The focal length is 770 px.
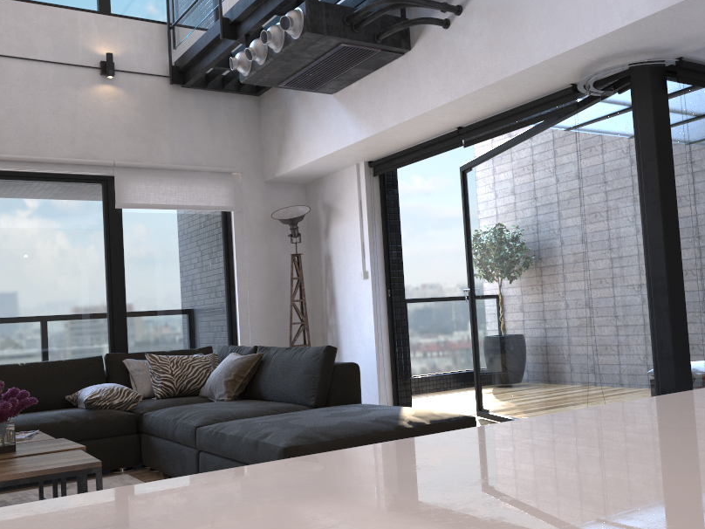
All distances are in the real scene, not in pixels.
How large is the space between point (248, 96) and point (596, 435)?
633 centimetres

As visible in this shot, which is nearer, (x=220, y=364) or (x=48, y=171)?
(x=220, y=364)

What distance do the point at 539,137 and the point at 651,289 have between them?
154cm

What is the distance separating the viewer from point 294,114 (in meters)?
6.16

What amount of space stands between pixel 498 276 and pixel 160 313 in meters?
2.67

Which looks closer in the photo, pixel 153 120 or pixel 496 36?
pixel 496 36

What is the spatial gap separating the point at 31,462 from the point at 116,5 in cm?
431

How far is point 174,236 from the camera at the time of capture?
6315mm

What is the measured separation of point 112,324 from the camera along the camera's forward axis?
5985 mm

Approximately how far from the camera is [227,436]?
11.7ft

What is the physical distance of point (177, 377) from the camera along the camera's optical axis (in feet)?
17.2

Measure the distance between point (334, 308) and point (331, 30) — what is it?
2.60m

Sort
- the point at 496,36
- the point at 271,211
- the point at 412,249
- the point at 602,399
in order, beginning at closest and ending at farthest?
the point at 496,36 → the point at 602,399 → the point at 271,211 → the point at 412,249

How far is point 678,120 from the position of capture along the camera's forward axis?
4033mm

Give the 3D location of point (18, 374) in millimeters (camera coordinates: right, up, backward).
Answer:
(-2154, -714, -5100)

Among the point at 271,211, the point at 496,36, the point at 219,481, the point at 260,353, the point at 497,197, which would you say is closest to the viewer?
the point at 219,481

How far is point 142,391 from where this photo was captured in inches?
207

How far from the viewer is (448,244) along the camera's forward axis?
146ft

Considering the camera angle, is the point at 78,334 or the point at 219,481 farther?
the point at 78,334

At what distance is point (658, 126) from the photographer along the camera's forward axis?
387 centimetres

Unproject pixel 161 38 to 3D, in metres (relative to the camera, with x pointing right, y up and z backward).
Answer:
(-1.53, 1.82, -6.34)

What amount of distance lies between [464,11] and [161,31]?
2971mm

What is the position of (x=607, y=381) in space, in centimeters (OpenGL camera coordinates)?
(147, -68, -440)
